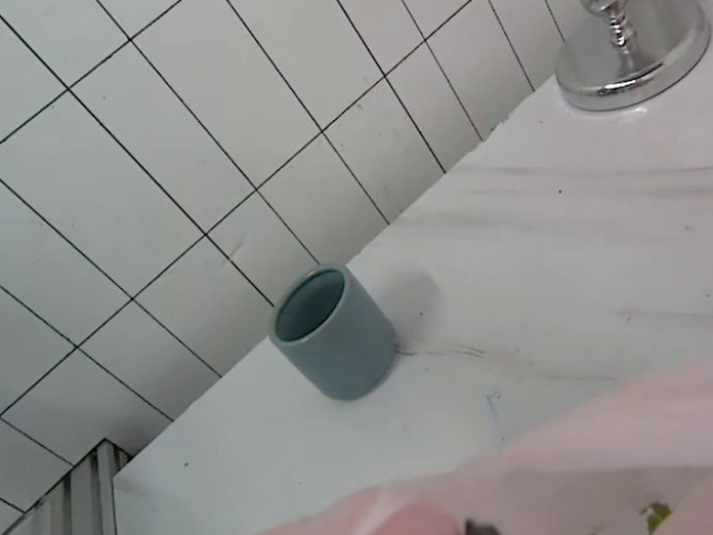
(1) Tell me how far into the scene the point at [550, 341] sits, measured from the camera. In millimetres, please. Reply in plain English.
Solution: Looking through the camera, the point at [550, 341] is about 476 mm away.
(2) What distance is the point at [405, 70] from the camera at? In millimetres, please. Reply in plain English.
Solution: The camera's distance to the point at [405, 70] comes out to 682 mm.
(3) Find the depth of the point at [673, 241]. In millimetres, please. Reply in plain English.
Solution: The depth of the point at [673, 241] is 464 mm.
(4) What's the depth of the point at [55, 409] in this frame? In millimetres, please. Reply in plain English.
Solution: The distance from the camera to the point at [55, 409] is 681 mm.
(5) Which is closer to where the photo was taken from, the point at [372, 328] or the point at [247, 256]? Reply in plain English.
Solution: In this photo, of the point at [372, 328] and the point at [247, 256], the one closer to the camera is the point at [372, 328].
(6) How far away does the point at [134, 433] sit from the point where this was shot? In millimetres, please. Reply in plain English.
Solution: Measured from the camera, the point at [134, 433] is 721 mm away.
